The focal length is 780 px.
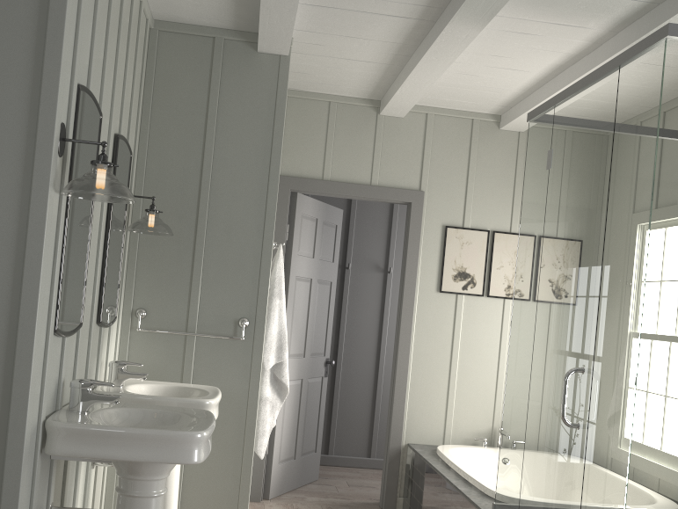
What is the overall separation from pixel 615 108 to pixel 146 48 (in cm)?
238

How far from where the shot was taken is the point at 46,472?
266 centimetres

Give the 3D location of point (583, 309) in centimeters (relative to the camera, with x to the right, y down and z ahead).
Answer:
(92, 21, 292)

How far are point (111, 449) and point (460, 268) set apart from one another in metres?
3.32

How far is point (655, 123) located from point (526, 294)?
1156mm

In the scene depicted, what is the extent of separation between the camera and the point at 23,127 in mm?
2376

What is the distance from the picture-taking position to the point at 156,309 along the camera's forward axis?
412 cm

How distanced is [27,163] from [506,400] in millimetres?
2341

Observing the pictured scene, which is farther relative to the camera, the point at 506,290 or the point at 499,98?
the point at 506,290

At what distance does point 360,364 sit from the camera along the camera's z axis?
6.58 m

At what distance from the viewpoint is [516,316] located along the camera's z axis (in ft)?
11.9

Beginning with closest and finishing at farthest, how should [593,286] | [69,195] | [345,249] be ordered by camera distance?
[69,195] < [593,286] < [345,249]

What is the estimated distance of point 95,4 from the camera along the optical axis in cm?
282

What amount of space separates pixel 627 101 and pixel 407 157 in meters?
2.68

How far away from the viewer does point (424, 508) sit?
15.3 feet

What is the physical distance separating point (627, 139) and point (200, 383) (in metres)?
2.48

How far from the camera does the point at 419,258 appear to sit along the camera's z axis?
535 cm

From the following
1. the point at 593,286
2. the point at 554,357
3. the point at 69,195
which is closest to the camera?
the point at 69,195

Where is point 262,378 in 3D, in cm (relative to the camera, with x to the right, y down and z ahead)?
(-43, 69, 430)

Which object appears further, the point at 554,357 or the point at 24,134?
the point at 554,357

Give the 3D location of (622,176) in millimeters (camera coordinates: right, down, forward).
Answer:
(986, -271, 2739)

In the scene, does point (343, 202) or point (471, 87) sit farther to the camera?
point (343, 202)

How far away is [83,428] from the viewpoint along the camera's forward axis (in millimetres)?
2493
